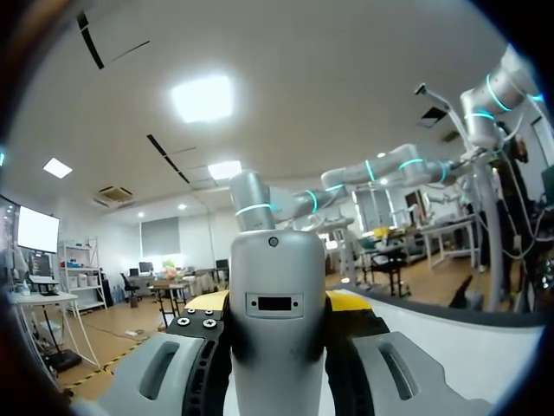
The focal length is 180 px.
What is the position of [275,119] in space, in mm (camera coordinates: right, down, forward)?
(-79, -1301, 2274)

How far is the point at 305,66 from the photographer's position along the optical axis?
4.742 feet

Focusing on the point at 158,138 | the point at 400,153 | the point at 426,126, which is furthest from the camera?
the point at 426,126

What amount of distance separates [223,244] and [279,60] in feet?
14.15

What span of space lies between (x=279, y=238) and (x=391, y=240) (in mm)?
3253

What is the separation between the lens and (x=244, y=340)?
7.1 cm

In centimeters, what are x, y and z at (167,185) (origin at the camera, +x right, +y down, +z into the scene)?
(-242.0, -62.2, 332.7)

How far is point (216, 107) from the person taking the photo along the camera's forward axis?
173.0cm

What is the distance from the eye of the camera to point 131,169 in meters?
2.33

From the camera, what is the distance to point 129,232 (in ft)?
13.53

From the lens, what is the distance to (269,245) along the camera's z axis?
80mm

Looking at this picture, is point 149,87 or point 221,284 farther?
point 221,284

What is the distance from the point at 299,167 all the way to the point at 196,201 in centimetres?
271.1

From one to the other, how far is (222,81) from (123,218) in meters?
5.03

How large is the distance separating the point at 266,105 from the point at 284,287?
2.36 m

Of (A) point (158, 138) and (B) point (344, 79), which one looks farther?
(A) point (158, 138)

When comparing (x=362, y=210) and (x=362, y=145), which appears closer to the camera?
(x=362, y=145)

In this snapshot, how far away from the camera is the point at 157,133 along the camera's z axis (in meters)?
1.86

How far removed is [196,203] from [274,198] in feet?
14.76

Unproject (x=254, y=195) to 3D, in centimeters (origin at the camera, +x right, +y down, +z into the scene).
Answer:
(-7.3, -5.0, 48.6)

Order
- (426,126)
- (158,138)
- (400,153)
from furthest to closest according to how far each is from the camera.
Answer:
1. (426,126)
2. (158,138)
3. (400,153)

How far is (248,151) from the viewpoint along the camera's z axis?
9.614ft

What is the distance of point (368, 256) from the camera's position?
2.64m
